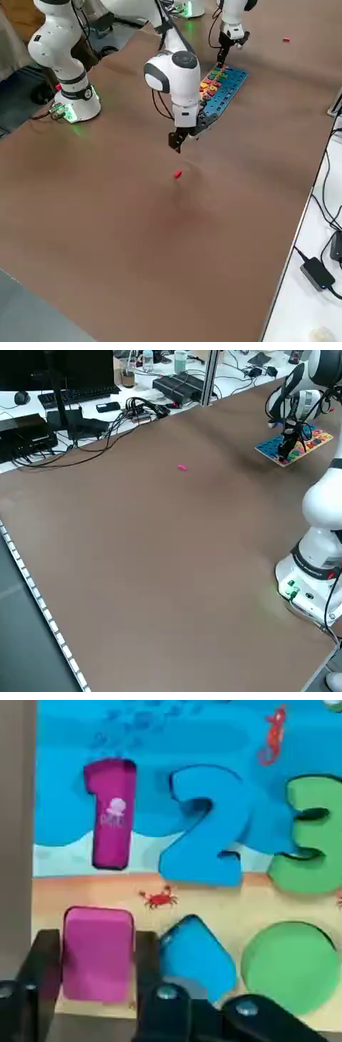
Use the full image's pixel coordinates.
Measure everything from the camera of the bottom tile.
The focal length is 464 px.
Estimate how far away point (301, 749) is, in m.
0.157
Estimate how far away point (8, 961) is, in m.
0.180
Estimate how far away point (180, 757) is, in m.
0.158
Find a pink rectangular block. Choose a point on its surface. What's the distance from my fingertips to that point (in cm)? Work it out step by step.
Where the fingertips would meet: at (99, 955), depth: about 15.6 cm
Pink rectangular block: at (98, 954), depth: about 15.4 cm
Ahead = object depth - fingertip depth = 15.4 - 15.6 = -0.2 cm
Right of the fingertips: about 0.0 cm
Down from the fingertips: about -0.1 cm
Straight-line distance = sqrt(ahead^2 + right^2 + down^2) = sqrt((-0.2)^2 + 0.0^2 + (-0.1)^2) = 0.2 cm
